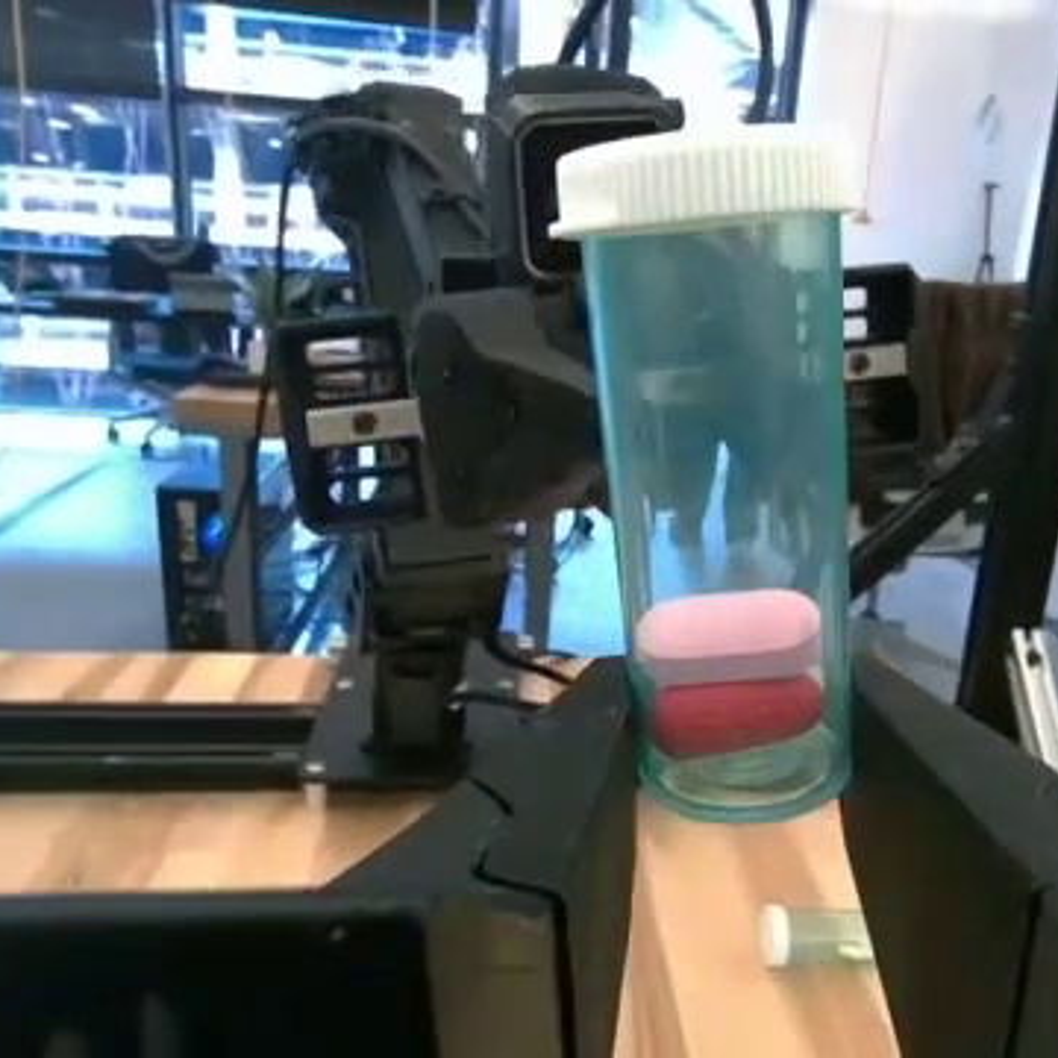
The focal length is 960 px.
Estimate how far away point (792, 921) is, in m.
0.452
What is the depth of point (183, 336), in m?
3.677
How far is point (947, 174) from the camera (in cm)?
415.2
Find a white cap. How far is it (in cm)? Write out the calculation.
Location: (662, 180)
Opposite edges: (559, 188), (849, 168)
Apparent size = sqrt((849 - 559)**2 + (188 - 168)**2) = 291 px
Real size ~ 2.7 cm
Depth = focal length * real size / apparent size = 960 * 2.7 / 291 = 8.9 cm
